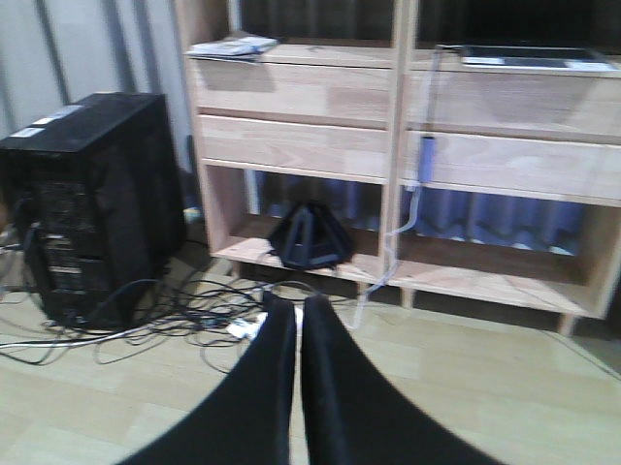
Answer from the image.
| distance between the spot at pixel 154,175 and the spot at pixel 298,234 (meters) | 0.52 |
| depth to the spot at pixel 298,234 (meters) | 1.55 |
| the spot at pixel 518,92 z distance from camera (meters) | 1.12 |
| depth margin the spot at pixel 148,67 over the spot at pixel 235,139 (meters) | 0.37 |
| the spot at pixel 271,167 camera depth (meters) | 1.40 |
| the spot at pixel 376,395 range from camera (meters) | 0.08 |
| depth to the spot at pixel 154,175 (meters) | 1.59 |
